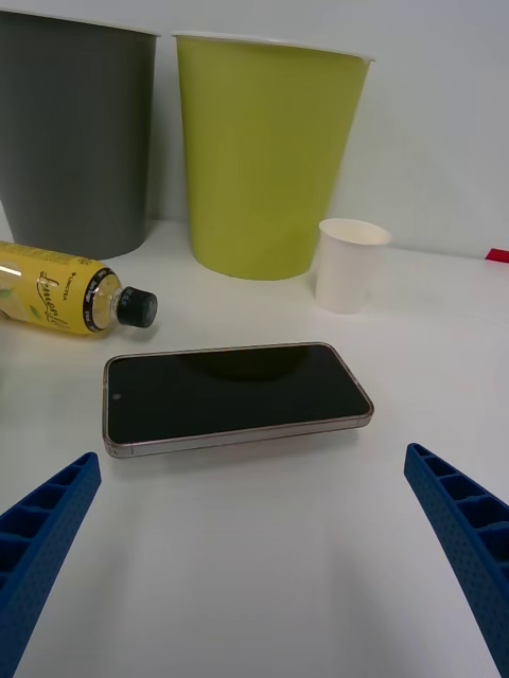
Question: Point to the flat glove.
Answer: I can't find the flat glove in this picture.

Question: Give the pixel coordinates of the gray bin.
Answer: (73, 137)

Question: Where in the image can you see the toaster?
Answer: I don't see any toaster in this image.

